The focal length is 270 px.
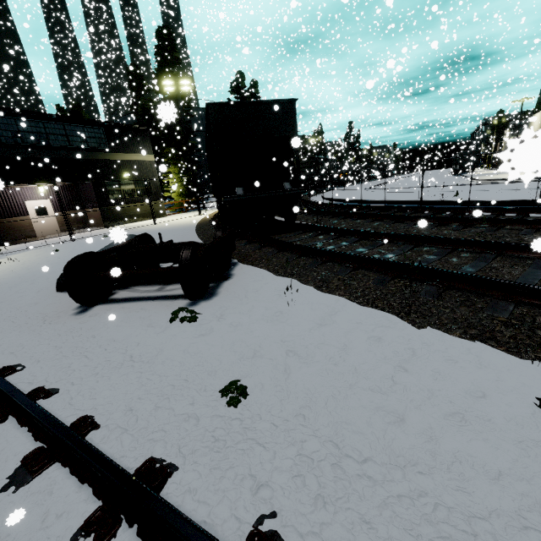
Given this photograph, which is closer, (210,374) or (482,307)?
(210,374)

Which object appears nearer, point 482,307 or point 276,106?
point 482,307

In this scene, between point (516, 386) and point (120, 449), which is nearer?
point (120, 449)

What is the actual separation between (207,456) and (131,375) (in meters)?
1.45

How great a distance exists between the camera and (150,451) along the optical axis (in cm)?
188

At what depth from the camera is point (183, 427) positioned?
2.09 meters

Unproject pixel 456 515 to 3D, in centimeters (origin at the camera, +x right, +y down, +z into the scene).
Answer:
(97, 128, 141)

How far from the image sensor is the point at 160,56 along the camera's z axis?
30.1 meters

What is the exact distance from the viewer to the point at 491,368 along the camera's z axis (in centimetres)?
247

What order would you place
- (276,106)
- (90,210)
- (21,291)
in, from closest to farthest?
(21,291) → (276,106) → (90,210)

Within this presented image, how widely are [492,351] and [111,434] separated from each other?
11.4ft

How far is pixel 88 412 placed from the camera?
229cm

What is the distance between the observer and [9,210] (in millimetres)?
17875

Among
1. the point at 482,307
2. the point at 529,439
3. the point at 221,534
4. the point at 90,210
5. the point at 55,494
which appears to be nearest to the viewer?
the point at 221,534

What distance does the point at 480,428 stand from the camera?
1916 mm

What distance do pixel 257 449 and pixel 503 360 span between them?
2410mm

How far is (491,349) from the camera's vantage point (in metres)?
2.71

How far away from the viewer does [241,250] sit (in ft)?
26.2

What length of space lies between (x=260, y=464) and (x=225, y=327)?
2093mm

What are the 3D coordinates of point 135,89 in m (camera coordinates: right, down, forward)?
(-16.56, -22.27, 33.22)

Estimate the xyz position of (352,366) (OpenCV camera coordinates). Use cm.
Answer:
(82, 95, 268)

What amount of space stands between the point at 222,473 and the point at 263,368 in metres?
1.15

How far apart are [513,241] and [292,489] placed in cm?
731
